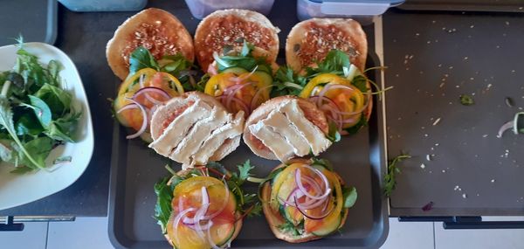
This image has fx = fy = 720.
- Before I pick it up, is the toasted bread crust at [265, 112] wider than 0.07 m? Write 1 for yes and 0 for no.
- 1
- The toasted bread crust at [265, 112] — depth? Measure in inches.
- I'd estimate 34.1 in.
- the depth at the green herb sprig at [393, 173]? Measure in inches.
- It's 36.7 in away.
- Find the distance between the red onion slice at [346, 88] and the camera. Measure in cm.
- The red onion slice at [346, 88] sits about 89.2 cm away.
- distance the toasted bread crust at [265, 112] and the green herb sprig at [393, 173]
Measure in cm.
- Around 19.4 cm, point to point.
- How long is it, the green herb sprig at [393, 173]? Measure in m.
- 0.056 m.
